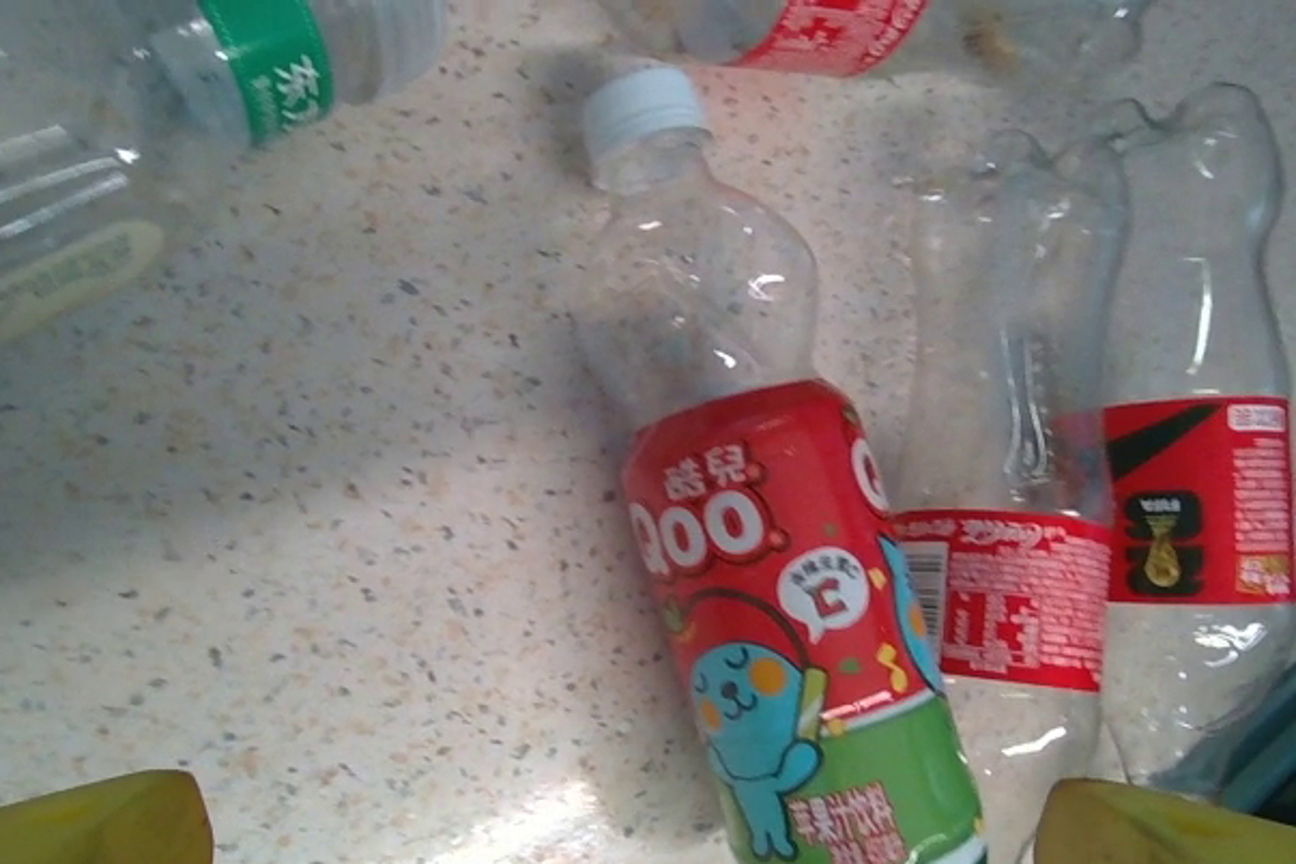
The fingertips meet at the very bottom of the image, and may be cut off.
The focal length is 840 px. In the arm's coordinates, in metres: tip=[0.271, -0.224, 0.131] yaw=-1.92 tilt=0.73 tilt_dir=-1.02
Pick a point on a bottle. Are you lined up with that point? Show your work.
Bottle: pixel (759, 514)
Spot straight below the gripper: (377, 695)
Error right in the picture ≈ 0.067 m
Error up in the picture ≈ 0.040 m
Picture right, in the arm's axes = (cos(yaw), sin(yaw)) = (cos(-1.92), sin(-1.92)) = (-0.342, -0.940)
Picture up, in the arm's axes = (-sin(yaw), cos(yaw)) = (0.940, -0.342)
Move = error right × picture right + error up × picture up = 0.067 × (-0.342, -0.940) + 0.040 × (0.940, -0.342) = (0.015, -0.077) m
Target = tip + move = (0.271, -0.224) + (0.015, -0.077) = (0.286, -0.301) m
Distance to move = √(0.015² + (-0.077)²) = 0.078 m
Lined up (within 0.02 m)? 0.078 ≥ 0.02, so no
